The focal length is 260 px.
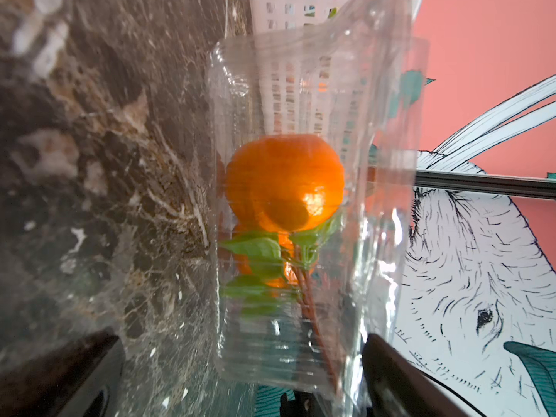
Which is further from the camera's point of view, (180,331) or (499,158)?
(499,158)

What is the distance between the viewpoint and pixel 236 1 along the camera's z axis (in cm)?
17.0

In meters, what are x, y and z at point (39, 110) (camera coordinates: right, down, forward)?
(-0.056, -0.022, 0.053)

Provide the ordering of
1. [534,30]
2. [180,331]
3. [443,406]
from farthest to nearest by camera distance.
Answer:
[534,30], [180,331], [443,406]

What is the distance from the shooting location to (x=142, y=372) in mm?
109

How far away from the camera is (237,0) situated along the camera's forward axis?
172 millimetres

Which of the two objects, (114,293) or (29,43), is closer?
(29,43)

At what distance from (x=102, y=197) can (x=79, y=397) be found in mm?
52

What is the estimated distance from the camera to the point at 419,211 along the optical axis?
2.518 feet

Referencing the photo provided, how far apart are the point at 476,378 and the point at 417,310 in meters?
0.150

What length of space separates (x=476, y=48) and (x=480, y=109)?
15.0 centimetres

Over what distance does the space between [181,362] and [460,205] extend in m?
0.823

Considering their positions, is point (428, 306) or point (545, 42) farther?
point (428, 306)

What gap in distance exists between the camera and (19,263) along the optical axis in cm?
5.2

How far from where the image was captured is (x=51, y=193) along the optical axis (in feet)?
0.190

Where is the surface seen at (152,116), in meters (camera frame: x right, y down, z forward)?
(-0.050, -0.034, 0.096)

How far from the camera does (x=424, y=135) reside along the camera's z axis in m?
0.663

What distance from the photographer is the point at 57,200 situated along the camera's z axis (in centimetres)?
6.0

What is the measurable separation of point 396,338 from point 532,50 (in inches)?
22.29

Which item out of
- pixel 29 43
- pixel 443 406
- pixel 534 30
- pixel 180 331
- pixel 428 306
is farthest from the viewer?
pixel 428 306

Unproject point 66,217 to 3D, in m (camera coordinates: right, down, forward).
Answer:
(-0.058, 0.002, 0.063)

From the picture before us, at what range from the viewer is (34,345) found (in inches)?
2.28

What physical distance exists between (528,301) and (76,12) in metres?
0.902
